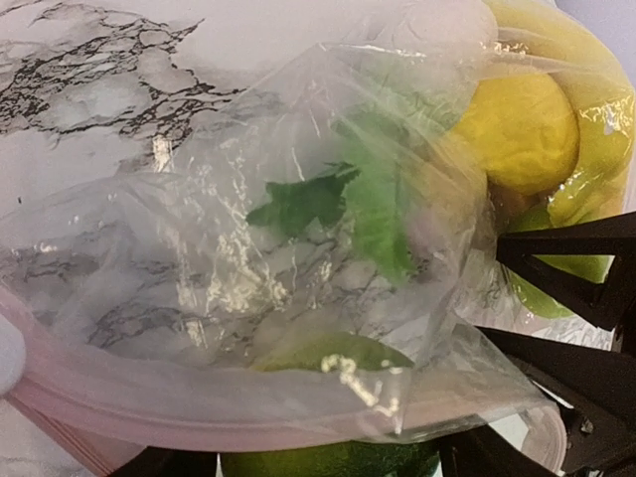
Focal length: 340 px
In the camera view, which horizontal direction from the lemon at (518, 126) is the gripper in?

left

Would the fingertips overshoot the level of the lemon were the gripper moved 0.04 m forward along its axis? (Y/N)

N

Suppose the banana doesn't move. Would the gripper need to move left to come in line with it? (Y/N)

N

